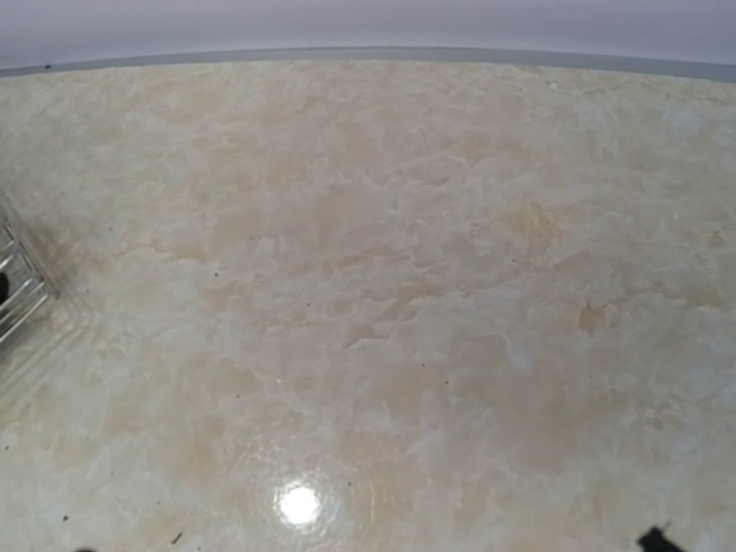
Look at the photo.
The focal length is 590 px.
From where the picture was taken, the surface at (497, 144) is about 43 centimeters away.
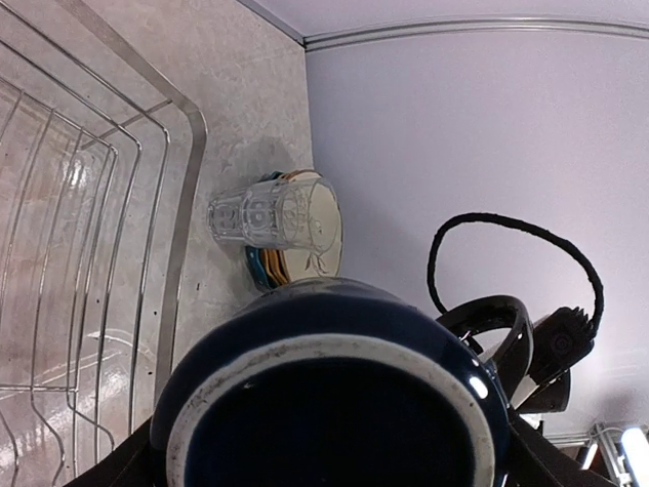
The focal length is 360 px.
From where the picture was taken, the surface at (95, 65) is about 25 centimeters away.
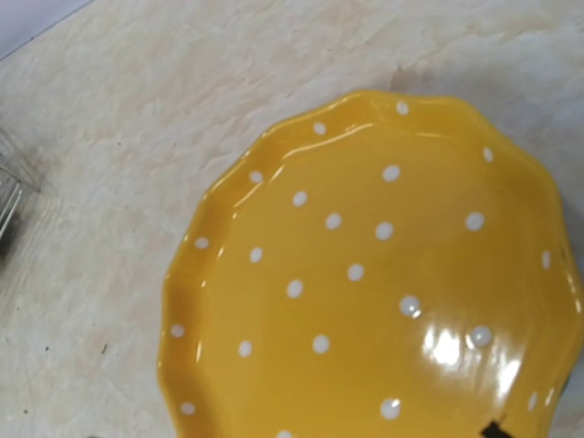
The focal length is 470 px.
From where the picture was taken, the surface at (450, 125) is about 18 centimeters away.
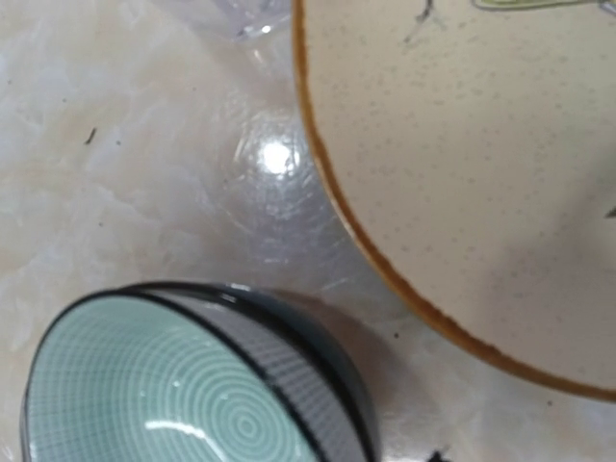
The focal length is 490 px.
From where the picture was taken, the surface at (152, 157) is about 20 centimeters away.
